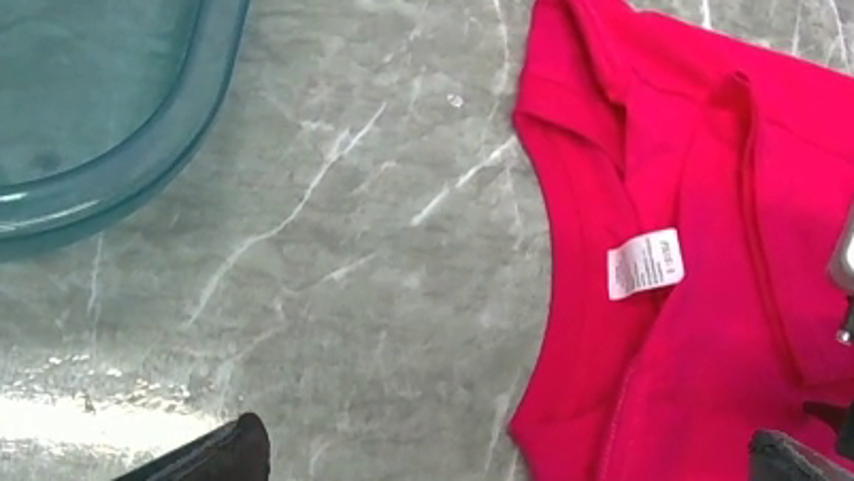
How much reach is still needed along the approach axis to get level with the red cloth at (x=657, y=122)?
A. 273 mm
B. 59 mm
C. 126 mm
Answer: A
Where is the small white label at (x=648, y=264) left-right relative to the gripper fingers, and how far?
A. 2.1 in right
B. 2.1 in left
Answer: A
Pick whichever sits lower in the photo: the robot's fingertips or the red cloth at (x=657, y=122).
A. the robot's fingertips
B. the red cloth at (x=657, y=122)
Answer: A
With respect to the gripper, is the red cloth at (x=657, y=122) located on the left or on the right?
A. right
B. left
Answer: A
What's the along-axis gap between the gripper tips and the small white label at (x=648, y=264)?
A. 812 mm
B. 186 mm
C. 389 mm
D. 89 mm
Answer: B
